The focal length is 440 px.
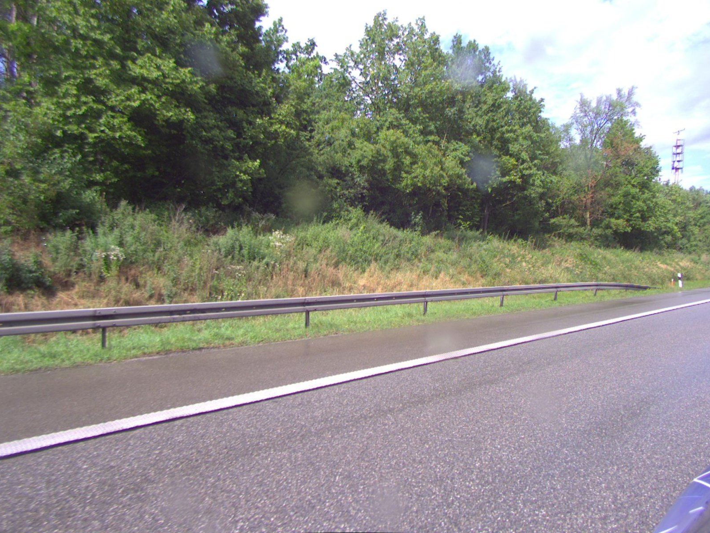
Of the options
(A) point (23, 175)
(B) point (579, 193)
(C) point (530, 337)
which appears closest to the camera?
(C) point (530, 337)

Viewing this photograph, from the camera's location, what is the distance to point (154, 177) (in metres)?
15.1

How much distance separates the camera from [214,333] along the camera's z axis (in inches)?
343

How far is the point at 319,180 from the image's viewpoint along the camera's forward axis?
1795 centimetres

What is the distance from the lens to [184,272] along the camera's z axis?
11444 millimetres

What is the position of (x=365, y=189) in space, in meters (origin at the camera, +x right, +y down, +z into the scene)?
(0.46, -3.25, 19.29)

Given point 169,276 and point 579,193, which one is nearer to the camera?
point 169,276

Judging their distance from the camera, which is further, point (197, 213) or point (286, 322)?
point (197, 213)

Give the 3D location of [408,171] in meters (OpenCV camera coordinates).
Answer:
(2.59, -4.46, 21.44)

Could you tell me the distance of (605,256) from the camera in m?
31.2

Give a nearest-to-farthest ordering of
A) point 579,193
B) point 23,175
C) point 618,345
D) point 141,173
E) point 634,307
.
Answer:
point 618,345, point 23,175, point 141,173, point 634,307, point 579,193

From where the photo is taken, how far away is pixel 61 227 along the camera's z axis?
11198 millimetres

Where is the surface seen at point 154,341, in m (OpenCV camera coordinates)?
(-3.62, 1.30, 7.96)

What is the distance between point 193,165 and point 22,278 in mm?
8209

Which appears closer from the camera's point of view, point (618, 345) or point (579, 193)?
point (618, 345)

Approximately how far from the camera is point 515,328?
10209mm

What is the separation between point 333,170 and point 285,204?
12.8ft

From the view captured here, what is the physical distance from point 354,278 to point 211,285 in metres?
5.36

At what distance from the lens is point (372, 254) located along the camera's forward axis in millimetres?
17183

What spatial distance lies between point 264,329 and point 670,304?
50.4 ft

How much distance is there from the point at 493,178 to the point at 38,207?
21.4m

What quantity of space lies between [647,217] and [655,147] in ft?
22.3

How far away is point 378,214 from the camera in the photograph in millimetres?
22019
